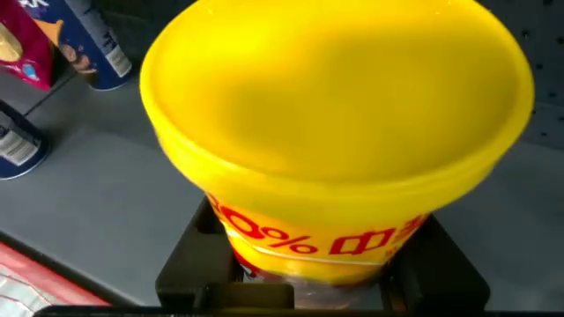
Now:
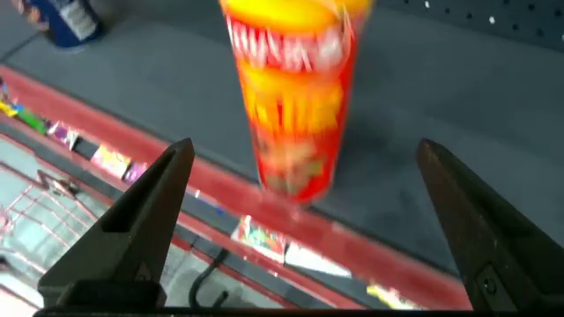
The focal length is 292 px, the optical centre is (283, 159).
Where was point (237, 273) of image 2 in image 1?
out of view
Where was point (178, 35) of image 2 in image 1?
[129, 149]
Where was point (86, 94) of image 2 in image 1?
[20, 237]
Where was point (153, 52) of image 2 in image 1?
[101, 173]
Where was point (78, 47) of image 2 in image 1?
[19, 174]
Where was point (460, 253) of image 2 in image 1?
on the gripper
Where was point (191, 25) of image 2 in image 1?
[145, 135]
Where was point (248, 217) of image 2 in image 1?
out of view
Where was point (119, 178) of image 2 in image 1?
hidden
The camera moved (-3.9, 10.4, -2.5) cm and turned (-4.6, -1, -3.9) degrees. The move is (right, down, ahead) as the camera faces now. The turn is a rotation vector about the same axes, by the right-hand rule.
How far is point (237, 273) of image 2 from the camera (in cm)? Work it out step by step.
Match in image 1: out of view, so can't triangulate
Depth by eye: about 101.2 cm
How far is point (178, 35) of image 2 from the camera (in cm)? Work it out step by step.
Match in image 1: (129, 149)
Lens distortion: small
Corrected for the turn = (129, 149) rotated by (4.6, 1, 3.9) degrees = (136, 115)
Parallax in y = 115 - 35 = 80 px
Pixels from centre = 115 - 159 = -44 px
Depth = (focal length * move down - pixels from centre * move ahead) / parallax = (292 * 10.4 - (-44) * (-2.5)) / 80 = (3036.8 - 110) / 80 = 2926.8 / 80 = 36.6 cm
